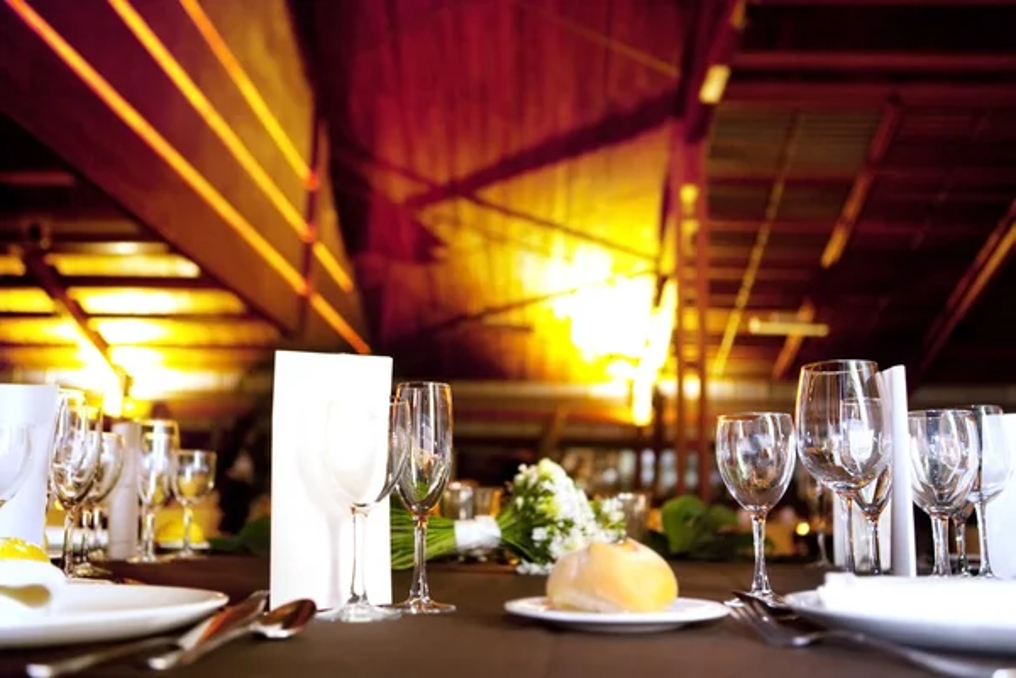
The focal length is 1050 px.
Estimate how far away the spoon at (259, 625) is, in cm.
78.2
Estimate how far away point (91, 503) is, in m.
1.538
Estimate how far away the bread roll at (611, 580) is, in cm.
86.3
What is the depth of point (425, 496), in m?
1.069
